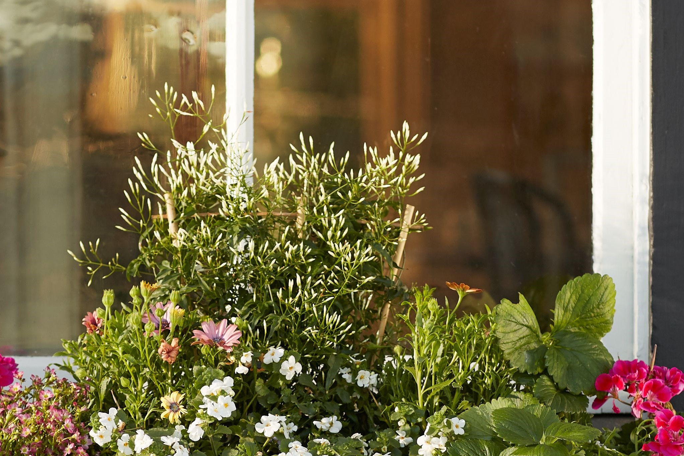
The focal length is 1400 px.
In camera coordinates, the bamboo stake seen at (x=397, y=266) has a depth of 1.36 m.
